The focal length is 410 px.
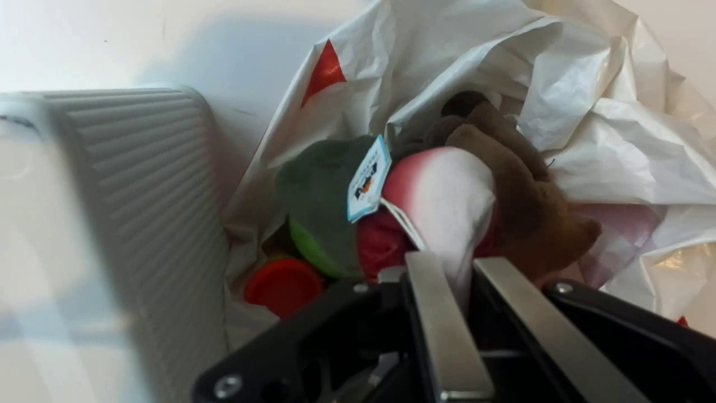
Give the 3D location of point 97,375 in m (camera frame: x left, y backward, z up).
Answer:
(0.099, -0.155, -0.065)

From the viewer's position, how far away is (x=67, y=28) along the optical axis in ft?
0.876

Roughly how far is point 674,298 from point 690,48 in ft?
0.711

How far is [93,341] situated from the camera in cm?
15.1

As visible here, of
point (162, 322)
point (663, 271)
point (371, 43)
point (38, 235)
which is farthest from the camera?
point (371, 43)

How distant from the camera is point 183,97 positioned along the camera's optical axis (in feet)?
0.848

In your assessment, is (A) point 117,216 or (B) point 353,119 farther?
(B) point 353,119

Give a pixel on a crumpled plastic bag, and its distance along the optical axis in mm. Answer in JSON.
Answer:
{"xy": [447, 50], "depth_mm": 268}

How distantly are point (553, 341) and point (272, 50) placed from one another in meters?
0.256

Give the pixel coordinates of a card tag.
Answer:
(370, 178)

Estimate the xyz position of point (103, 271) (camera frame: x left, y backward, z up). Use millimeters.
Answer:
(91, -146, -24)

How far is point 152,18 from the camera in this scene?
0.271m

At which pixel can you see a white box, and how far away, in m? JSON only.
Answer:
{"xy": [150, 224], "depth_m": 0.177}

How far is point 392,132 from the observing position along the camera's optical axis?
26.1 cm

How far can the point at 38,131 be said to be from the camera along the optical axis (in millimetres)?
131

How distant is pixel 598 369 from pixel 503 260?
0.063 metres

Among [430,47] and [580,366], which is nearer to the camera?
[580,366]

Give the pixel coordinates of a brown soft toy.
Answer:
[521,218]

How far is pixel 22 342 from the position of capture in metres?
0.152

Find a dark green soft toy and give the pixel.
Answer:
[319, 184]

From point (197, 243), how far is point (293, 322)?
14.5 cm

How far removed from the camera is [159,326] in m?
0.168
